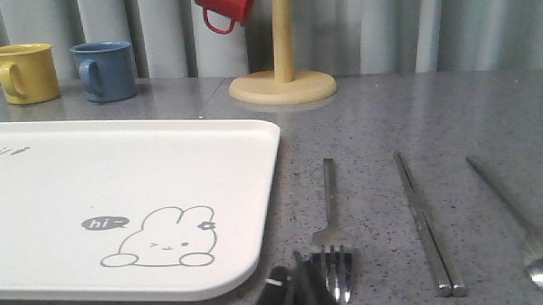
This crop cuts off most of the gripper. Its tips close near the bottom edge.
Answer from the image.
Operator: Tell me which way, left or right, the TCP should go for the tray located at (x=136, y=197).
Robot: Left.
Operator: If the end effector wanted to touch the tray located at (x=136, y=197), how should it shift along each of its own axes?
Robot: 11.8 cm left; 6.2 cm down; 21.1 cm forward.
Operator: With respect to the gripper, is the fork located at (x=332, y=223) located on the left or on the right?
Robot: Right.
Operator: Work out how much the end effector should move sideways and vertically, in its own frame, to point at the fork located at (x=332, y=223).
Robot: 2.6 cm right; 6.0 cm down.
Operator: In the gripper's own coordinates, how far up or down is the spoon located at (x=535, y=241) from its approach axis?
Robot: 6.1 cm down.
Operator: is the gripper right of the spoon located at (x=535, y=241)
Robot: No.
